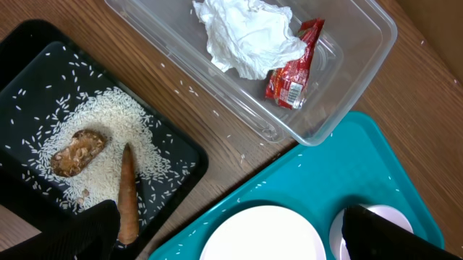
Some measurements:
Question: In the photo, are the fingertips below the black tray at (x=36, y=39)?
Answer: yes

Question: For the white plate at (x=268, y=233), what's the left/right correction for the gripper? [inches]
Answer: 2.0 inches right

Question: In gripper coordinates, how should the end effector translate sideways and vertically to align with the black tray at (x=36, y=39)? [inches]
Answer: 9.5 inches left, 1.9 inches up

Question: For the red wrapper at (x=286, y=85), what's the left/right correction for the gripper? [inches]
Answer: 3.0 inches right

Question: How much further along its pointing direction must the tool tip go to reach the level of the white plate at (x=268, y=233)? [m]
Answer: 0.169 meters

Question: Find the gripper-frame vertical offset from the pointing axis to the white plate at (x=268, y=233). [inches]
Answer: 8.3 inches down

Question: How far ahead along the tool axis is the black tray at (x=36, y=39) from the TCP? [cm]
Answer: 23.7 centimeters

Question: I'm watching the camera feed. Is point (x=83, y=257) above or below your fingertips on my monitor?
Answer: below

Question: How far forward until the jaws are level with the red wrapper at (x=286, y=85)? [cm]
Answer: 25.8 centimeters

